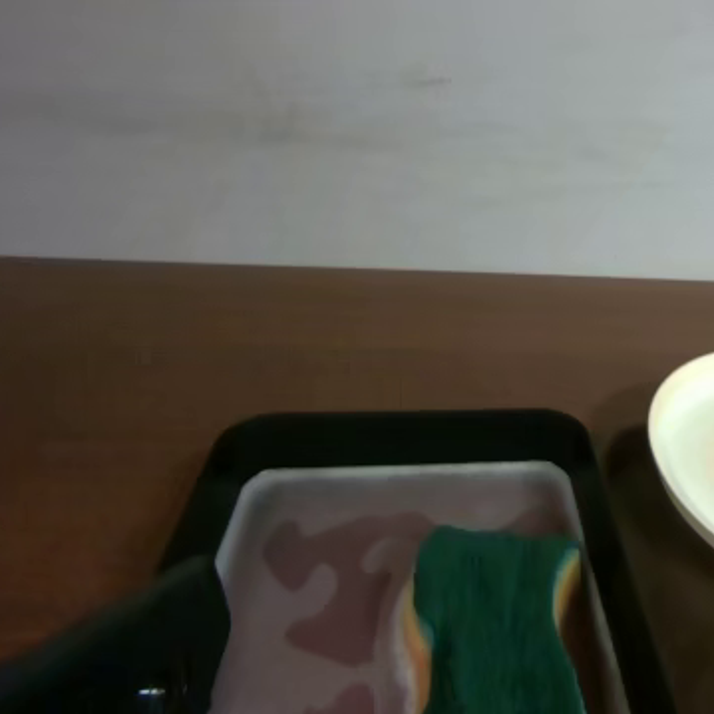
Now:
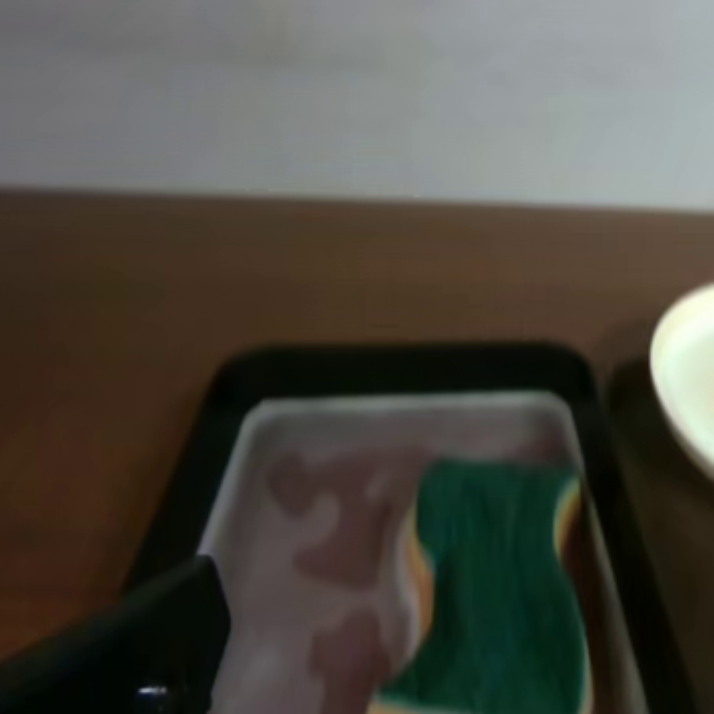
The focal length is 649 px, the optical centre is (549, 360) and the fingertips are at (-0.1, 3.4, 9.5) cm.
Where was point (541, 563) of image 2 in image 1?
[541, 637]
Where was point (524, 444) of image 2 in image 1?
[522, 513]
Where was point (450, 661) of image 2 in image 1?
out of view
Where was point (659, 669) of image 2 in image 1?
out of view
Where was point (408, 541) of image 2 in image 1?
[405, 614]
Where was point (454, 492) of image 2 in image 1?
[452, 562]
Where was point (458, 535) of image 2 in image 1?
[456, 607]
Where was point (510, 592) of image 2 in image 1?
[509, 668]
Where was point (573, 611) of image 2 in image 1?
[573, 687]
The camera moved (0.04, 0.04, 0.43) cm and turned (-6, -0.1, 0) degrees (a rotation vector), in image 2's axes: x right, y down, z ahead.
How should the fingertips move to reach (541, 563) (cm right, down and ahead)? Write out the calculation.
In image 1: (541, 637)
Lens distortion: small
Without the rotation = (541, 637) rotated by (6, 0.1, 0) degrees = (542, 560)
Shift in y = 560 − 563 = -3 px, too small to triangulate
Depth by eye ≈ 24.9 cm
Right of the camera = (x − centre x) × depth / focal length = (541 − 549) × 24.9 / 649 = -0.3 cm
Down from the camera = (y − centre y) × depth / focal length = (563 − 360) × 24.9 / 649 = 7.8 cm
Offset = (right, down, depth) − fingertips = (-0.3, 7.8, 24.9) − (-0.1, 3.4, 9.5) = (-0.2, 4.4, 15.4) cm
Between the fingers? no
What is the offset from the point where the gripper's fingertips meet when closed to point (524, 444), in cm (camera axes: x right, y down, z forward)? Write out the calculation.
In image 1: (522, 513)
Lens distortion: small
Without the rotation = (522, 513) rotated by (6, 0.1, 0) degrees = (524, 443)
Shift in y = 443 − 444 = -1 px, too small to triangulate
Depth by eye ≈ 33.7 cm
Right of the camera = (x − centre x) × depth / focal length = (524 − 549) × 33.7 / 649 = -1.3 cm
Down from the camera = (y − centre y) × depth / focal length = (444 − 360) × 33.7 / 649 = 4.4 cm
Offset = (right, down, depth) − fingertips = (-1.3, 4.4, 33.7) − (-0.1, 3.4, 9.5) = (-1.2, 1.0, 24.2) cm
Between the fingers? no
